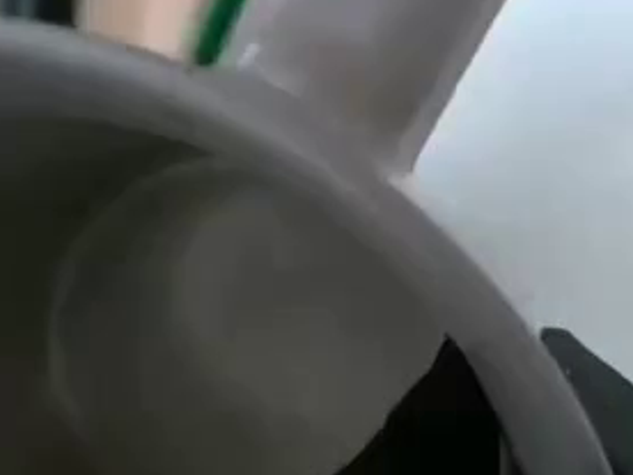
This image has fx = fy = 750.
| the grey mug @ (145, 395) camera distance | 14.3 cm |
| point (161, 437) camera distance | 14.3 cm |
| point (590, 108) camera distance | 19.9 cm |
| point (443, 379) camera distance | 8.7 cm |
